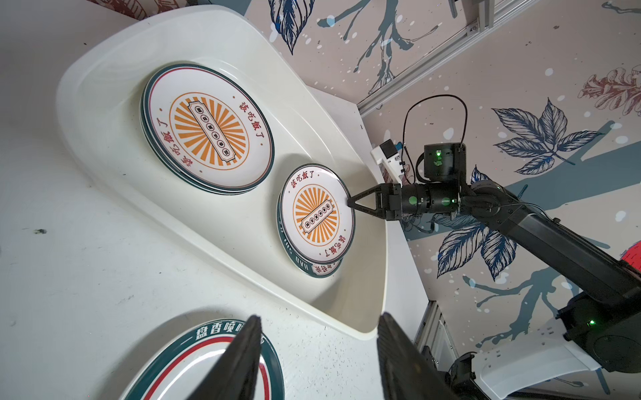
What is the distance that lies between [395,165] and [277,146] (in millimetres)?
235

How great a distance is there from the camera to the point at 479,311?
0.735m

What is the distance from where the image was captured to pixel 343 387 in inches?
14.82

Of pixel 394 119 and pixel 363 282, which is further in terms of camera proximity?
pixel 394 119

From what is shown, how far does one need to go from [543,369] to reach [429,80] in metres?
0.728

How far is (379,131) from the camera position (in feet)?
2.839

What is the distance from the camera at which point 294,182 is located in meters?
0.416

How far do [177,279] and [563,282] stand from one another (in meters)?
0.896

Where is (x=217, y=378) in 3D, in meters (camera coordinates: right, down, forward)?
(-0.028, 0.048, 0.063)

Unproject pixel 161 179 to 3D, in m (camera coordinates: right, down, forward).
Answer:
(-0.188, -0.018, 0.269)

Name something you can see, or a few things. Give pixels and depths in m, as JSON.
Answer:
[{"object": "teal lettered plate", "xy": [322, 270], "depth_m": 0.405}]

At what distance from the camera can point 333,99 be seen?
0.712 m

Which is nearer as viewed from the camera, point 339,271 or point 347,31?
point 339,271

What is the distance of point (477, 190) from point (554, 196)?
1.312ft

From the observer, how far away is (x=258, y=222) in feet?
1.167

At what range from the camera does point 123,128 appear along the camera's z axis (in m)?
0.254

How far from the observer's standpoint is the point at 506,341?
70.1 centimetres

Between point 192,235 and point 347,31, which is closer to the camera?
point 192,235
